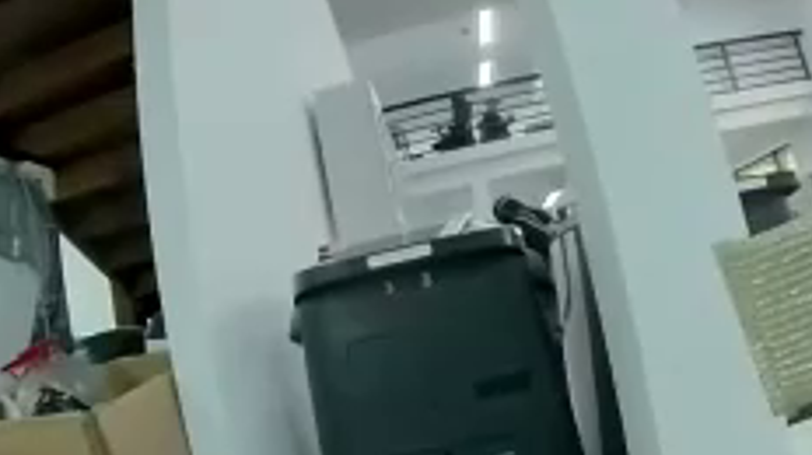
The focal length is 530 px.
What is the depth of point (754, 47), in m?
5.765
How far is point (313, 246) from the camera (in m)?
1.971
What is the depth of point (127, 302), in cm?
305.0
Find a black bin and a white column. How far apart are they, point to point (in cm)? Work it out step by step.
Black bin: at (439, 386), depth ~ 110.3 cm
White column: at (617, 176), depth ~ 80.2 cm
Gap across the image ~ 49.9 cm
Depth gap = 110.3 - 80.2 = 30.1 cm
Straight-line distance = sqrt(gap across the image**2 + depth gap**2) = sqrt(49.9**2 + 30.1**2) = 58.3 cm
